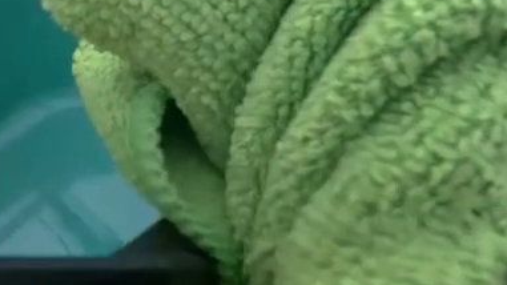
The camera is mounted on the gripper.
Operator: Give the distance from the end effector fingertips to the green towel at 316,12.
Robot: 54 mm
